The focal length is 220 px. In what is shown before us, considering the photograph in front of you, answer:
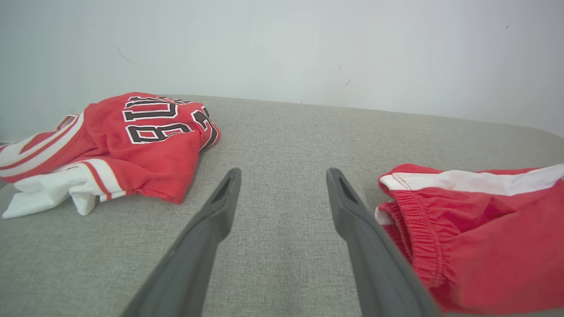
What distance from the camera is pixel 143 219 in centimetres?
18.2

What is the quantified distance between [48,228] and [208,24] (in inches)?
18.53

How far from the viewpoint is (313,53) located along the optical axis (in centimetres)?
52.6

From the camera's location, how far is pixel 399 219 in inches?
6.75

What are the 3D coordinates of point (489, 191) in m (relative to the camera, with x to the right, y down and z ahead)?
(0.216, 0.041, 0.213)

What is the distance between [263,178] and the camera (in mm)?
227

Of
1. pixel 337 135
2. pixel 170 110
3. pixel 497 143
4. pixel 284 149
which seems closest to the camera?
pixel 170 110

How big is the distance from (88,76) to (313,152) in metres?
0.626

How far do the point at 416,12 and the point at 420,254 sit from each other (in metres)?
0.568

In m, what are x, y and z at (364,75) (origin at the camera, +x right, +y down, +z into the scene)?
(0.219, -0.201, 0.561)

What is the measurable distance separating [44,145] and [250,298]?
0.759 ft

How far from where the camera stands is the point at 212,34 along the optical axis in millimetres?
493

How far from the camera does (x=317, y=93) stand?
58.4 cm

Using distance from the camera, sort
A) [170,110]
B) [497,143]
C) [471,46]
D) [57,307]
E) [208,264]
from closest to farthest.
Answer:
[208,264], [57,307], [170,110], [497,143], [471,46]

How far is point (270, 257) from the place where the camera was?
167 millimetres

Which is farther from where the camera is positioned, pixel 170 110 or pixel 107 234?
pixel 170 110

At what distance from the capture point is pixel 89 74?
530 millimetres

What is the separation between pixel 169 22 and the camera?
475 mm

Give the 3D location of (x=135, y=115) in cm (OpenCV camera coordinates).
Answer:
(-15.4, -3.9, 22.8)

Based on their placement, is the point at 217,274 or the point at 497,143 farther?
the point at 497,143

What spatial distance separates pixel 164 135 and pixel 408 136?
0.338 m

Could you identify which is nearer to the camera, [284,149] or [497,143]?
[284,149]

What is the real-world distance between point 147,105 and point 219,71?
34.7 cm
